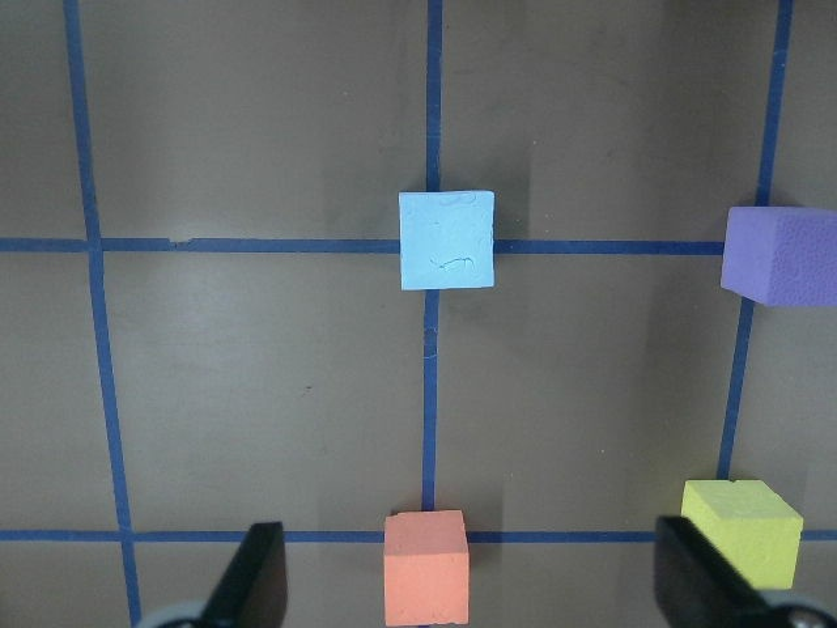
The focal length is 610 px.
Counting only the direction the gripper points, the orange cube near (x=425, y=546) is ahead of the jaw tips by 27.0 centimetres.
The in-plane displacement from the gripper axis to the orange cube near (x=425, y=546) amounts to 1.0 centimetres to the left and 14.3 centimetres down.
